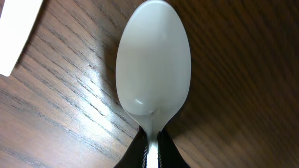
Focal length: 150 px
Query: What distance is the spoon near [153, 60] from the camera at?
Result: 73 millimetres.
Query: Tell me the distance between the camera and point [217, 131].
Result: 96 millimetres.
Query: Relative to the camera, is point [52, 15] farther off than point [57, 133]?
Result: No.
Query: Does point [92, 150] sit beyond the 200 millimetres mark from the camera?
Result: No.
Query: Which is closer to the camera if you compare point [235, 131] and point [108, 32]?
Result: Point [108, 32].
Query: What is the depth value of point [77, 65]?
Result: 76 millimetres.
